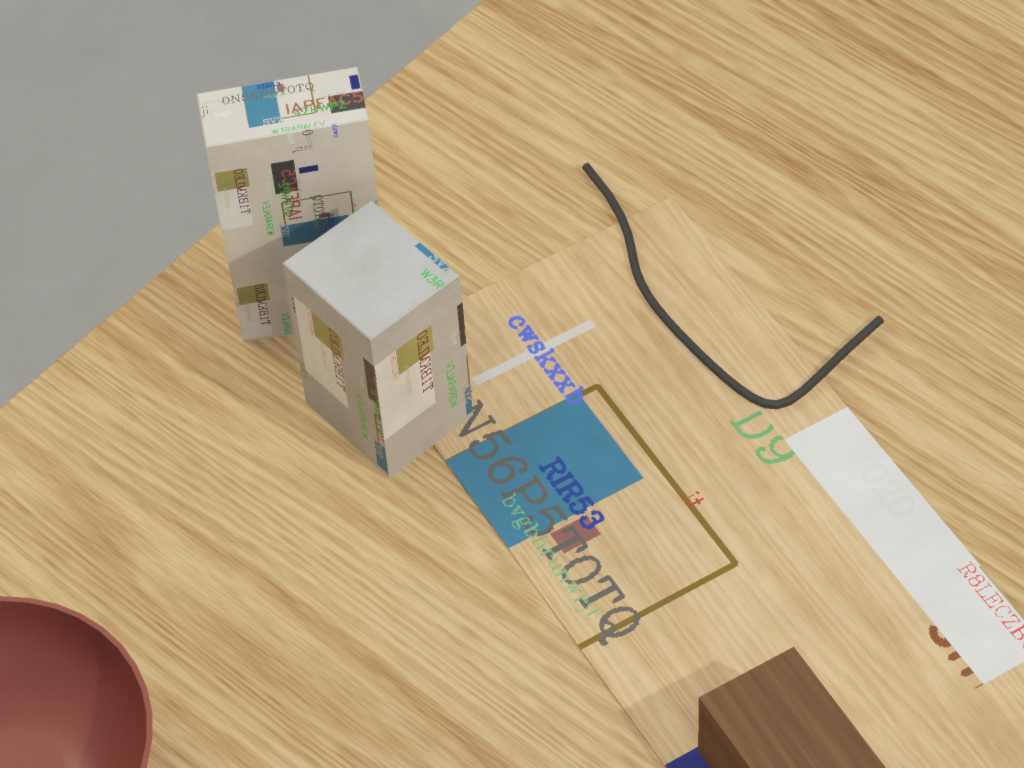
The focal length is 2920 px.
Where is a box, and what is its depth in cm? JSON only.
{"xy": [284, 179], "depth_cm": 158.9}
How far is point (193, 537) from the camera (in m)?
1.614
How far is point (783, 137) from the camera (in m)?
1.770
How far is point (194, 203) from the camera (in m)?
2.999
